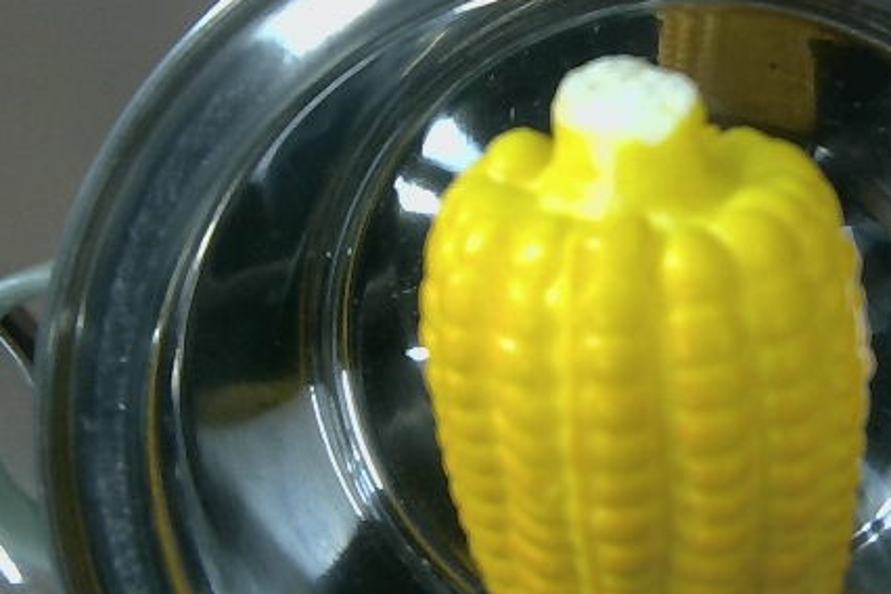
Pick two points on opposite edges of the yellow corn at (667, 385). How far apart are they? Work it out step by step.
Actual size ≈ 5.0 cm
Opposite edges: (429, 385), (864, 385)
Apparent size = 864 − 429 = 435 px
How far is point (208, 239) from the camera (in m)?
0.177
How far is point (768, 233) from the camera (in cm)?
10.2
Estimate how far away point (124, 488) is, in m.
0.185
